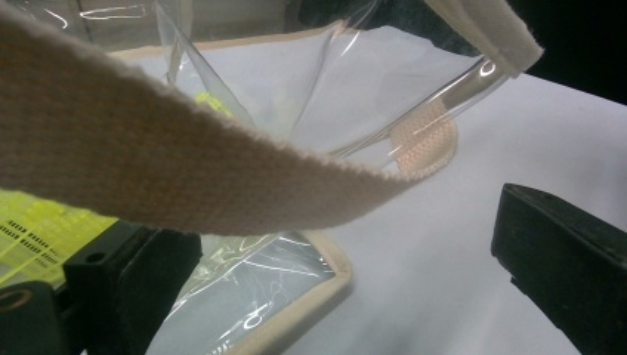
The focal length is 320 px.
Operator: Let me know the depth of the surface at (553, 278). A rough figure will do. Reply in plain English.
Robot: I'd estimate 7 centimetres.
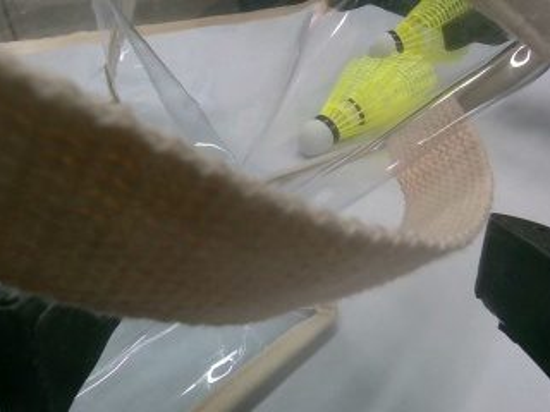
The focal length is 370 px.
Operator: Let me know the depth of the surface at (549, 333). A rough figure will do. Reply in plain English.
Robot: I'd estimate 7 centimetres.
